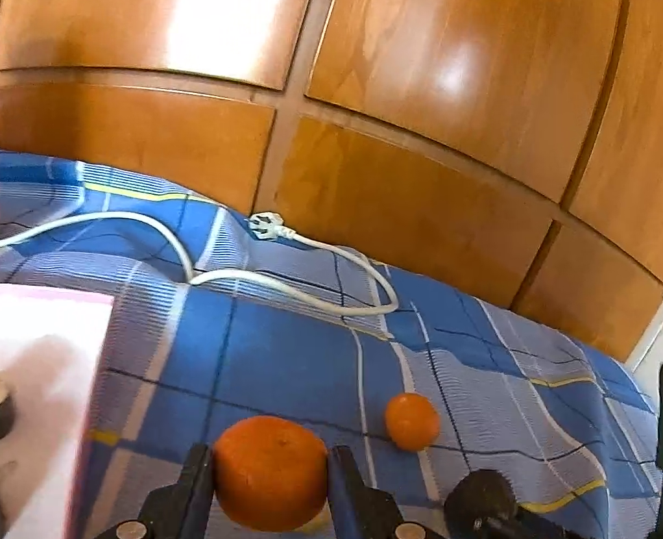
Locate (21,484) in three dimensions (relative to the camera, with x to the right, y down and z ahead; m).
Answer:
(-0.130, 0.085, 0.112)

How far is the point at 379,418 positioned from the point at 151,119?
0.382 m

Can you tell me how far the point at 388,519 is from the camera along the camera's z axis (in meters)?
0.076

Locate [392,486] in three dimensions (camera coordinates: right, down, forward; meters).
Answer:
(0.039, 0.120, 0.202)

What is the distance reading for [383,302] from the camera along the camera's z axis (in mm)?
393

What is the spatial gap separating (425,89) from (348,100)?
0.091 meters

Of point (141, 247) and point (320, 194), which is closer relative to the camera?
point (141, 247)

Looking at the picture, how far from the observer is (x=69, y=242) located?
0.297m

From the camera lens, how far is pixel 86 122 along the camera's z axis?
377mm

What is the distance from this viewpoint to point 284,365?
256mm

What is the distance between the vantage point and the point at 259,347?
0.854 ft

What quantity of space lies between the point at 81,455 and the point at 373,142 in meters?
0.417

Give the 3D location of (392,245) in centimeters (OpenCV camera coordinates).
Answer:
(7.7, -3.1, 50.0)

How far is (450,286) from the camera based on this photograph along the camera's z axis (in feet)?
1.624

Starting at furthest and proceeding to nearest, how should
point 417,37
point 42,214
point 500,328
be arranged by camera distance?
point 500,328
point 417,37
point 42,214

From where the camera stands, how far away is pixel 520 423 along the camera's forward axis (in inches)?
11.96

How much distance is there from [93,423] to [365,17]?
448mm

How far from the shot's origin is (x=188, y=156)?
419 millimetres

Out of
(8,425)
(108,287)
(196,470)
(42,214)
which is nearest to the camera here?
(196,470)

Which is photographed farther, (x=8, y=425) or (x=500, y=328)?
(x=500, y=328)

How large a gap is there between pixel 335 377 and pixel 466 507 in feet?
0.409

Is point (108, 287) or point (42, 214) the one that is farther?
point (42, 214)

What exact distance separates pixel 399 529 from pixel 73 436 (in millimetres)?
157
